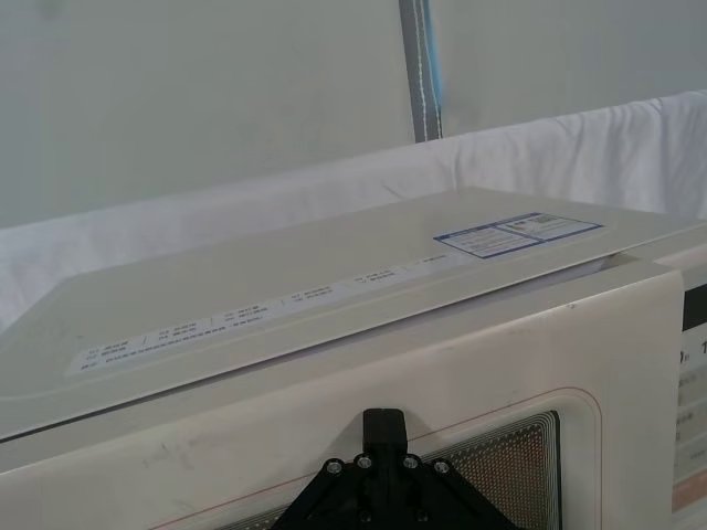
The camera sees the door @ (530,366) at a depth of 19.3 centimeters.
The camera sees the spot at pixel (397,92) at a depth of 75.6 centimeters.
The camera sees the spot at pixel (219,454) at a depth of 17.1 centimeters.
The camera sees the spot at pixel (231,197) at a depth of 48.6 centimeters.
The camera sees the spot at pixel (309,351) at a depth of 19.2 centimeters.
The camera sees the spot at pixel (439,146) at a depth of 56.0 centimeters.
